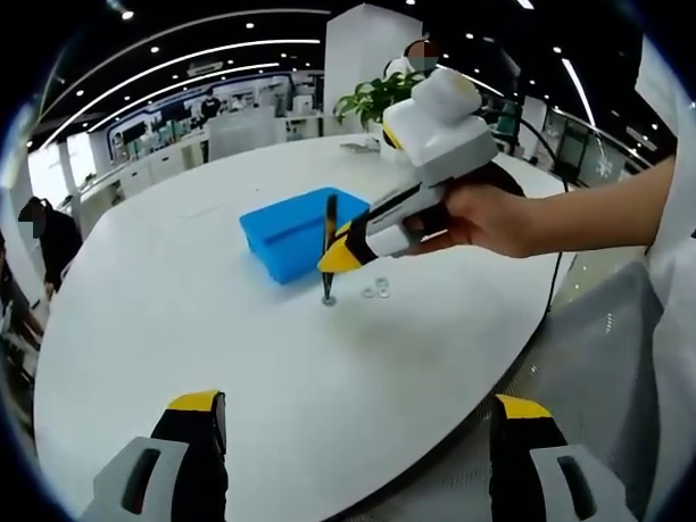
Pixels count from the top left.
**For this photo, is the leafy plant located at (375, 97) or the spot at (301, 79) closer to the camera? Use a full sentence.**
The leafy plant located at (375, 97) and the spot at (301, 79) differ in depth, and the closer of them is the leafy plant located at (375, 97).

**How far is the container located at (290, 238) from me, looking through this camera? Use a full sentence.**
The distance between the lens and the container located at (290, 238) is 36.6 cm.

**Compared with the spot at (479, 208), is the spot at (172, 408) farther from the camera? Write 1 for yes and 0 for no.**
0

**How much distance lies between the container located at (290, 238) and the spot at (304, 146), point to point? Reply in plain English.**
Straight-line distance, the container located at (290, 238) to the spot at (304, 146): 72.4 cm.

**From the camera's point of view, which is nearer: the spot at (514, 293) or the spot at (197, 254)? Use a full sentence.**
Between the spot at (514, 293) and the spot at (197, 254), the one closer to the camera is the spot at (514, 293).

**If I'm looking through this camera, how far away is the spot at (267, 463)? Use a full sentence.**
The spot at (267, 463) lies at roughly 13.2 cm from the camera.

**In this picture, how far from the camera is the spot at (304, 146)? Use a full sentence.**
Relative to the camera, the spot at (304, 146) sits at a depth of 92.3 cm.

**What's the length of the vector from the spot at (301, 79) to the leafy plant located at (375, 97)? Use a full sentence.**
The 3D distance between the spot at (301, 79) and the leafy plant located at (375, 97) comes to 518.7 cm.

